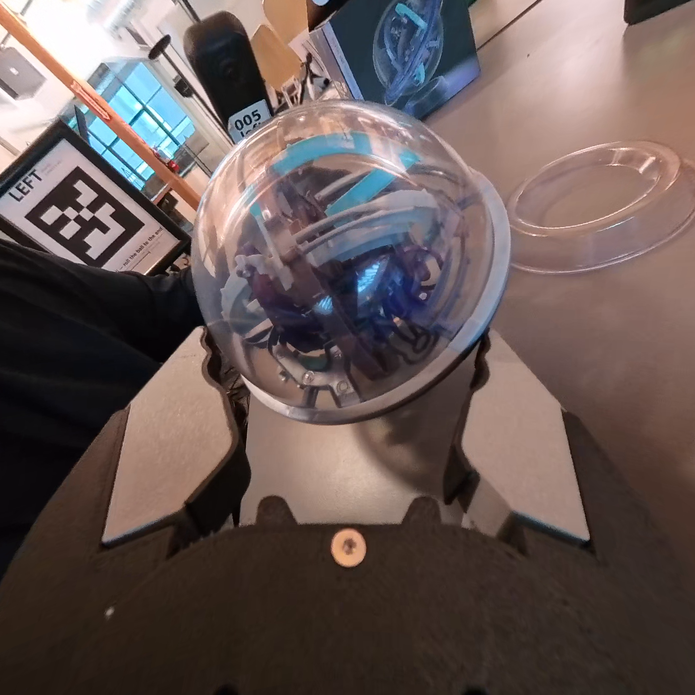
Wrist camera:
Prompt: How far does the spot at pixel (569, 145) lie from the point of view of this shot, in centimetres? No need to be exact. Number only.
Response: 25

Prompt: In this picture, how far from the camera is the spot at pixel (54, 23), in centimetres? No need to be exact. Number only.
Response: 403

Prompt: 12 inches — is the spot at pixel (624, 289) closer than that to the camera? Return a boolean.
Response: true

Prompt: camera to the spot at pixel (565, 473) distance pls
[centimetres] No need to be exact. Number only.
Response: 7

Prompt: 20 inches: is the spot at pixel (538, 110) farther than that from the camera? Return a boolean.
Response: false

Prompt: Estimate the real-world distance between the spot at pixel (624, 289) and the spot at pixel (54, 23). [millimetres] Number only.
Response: 7244

